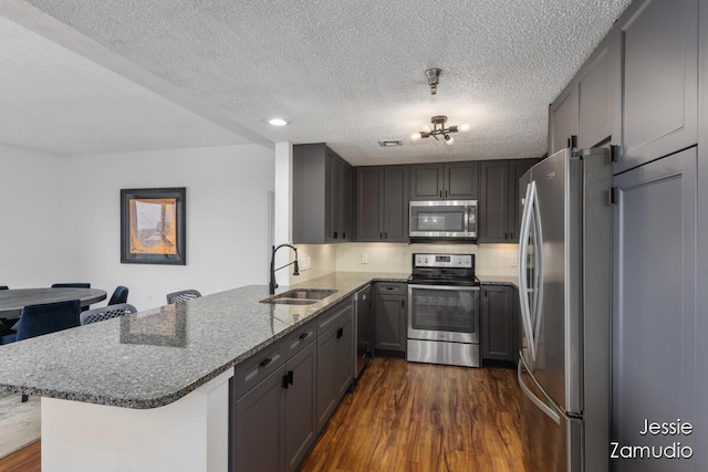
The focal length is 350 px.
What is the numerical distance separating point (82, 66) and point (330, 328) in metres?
2.53

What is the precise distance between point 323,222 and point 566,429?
2455 millimetres

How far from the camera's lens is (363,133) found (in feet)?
9.88

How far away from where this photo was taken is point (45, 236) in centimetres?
514

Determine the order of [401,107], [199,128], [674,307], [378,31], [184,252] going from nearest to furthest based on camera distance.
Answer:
[674,307]
[378,31]
[401,107]
[199,128]
[184,252]

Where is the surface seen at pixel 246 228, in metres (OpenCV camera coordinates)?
(-1.43, -0.10, 4.70)

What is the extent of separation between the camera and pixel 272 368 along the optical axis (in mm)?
1684

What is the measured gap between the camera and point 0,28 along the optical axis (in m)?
2.00

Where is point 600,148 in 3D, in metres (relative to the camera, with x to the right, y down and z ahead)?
(0.99, -0.35, 1.42)

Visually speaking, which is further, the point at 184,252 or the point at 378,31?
the point at 184,252

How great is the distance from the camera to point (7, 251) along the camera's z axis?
15.4 ft

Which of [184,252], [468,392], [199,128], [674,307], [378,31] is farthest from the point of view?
[184,252]

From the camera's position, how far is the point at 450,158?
400cm

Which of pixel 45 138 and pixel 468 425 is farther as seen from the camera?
pixel 45 138

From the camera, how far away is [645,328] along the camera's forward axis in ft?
3.95

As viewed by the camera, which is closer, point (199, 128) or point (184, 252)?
point (199, 128)

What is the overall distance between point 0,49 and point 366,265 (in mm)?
3791

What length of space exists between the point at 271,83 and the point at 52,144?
4379mm

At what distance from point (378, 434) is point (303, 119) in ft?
7.64

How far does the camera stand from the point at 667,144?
3.51 feet

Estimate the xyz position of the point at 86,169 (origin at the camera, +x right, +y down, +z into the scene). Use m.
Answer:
(-3.95, -0.98, 5.23)

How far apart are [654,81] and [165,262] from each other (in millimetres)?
5257

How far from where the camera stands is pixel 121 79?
2664mm
